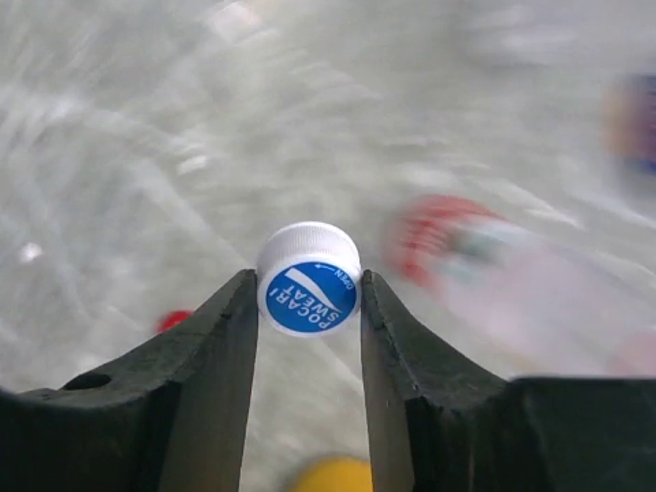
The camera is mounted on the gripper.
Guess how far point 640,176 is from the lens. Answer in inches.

18.3 inches

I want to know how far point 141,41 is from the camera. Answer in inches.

11.5 inches

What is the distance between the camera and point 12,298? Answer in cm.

31.7 centimeters

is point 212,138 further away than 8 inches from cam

yes

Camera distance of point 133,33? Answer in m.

0.289 meters

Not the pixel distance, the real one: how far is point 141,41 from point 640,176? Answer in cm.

41.8 centimeters

